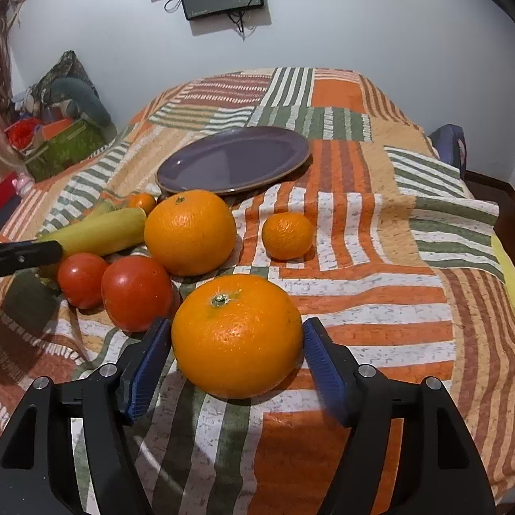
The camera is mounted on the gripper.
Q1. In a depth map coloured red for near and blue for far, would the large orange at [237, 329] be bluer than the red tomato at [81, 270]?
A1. No.

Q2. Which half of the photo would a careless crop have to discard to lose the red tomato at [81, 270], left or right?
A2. Left.

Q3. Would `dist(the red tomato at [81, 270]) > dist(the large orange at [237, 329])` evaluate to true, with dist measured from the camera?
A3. Yes.

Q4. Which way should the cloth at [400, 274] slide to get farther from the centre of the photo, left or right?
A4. Right.

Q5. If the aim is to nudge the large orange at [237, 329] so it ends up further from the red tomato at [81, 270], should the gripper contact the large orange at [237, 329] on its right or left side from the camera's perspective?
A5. Left.

